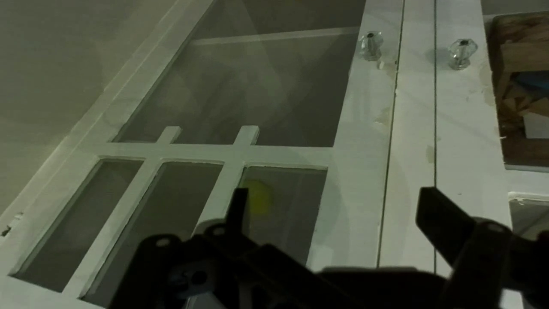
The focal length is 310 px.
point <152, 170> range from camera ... 0.422 metres.
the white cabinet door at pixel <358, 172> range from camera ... 0.320 metres.
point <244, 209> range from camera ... 0.134 metres.
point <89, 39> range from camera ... 0.564 metres.
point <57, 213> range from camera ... 0.434 metres.
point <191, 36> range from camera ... 0.668 metres.
